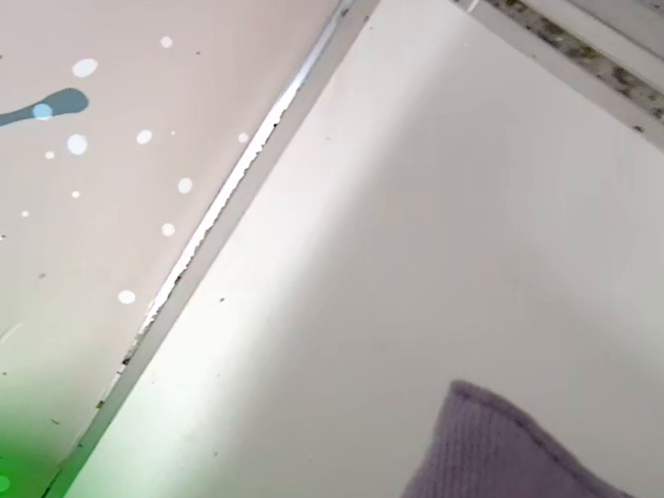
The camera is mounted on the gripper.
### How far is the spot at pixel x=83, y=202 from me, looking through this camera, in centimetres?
Roughly 38.8 centimetres

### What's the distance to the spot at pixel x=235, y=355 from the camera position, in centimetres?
Roughly 37.5 centimetres

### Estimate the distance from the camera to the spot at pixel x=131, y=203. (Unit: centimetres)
Roughly 40.5 centimetres

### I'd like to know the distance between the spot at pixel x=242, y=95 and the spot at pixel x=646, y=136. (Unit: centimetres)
Roughly 22.2 centimetres

